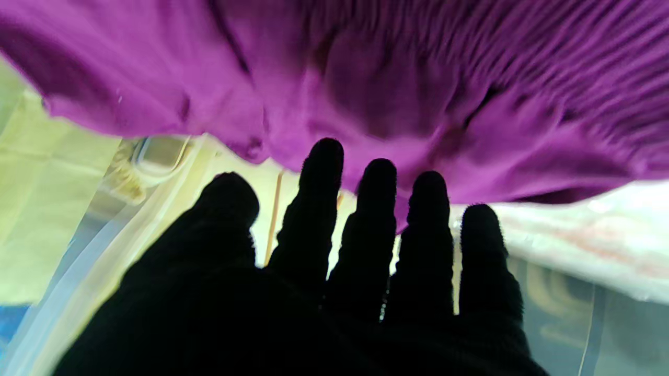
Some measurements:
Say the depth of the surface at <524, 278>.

Maybe 59.9 cm.

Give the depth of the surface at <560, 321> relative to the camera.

It's 56.8 cm away.

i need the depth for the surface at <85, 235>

I'd say 61.8 cm.

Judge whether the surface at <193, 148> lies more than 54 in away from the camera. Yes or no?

No

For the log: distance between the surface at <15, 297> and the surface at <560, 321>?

85.7 cm

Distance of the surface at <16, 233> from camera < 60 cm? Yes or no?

Yes

